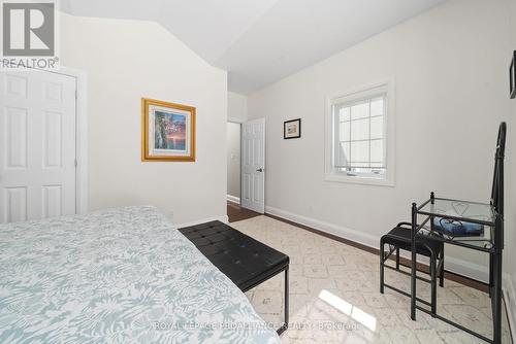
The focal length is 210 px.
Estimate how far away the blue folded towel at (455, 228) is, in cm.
128.9
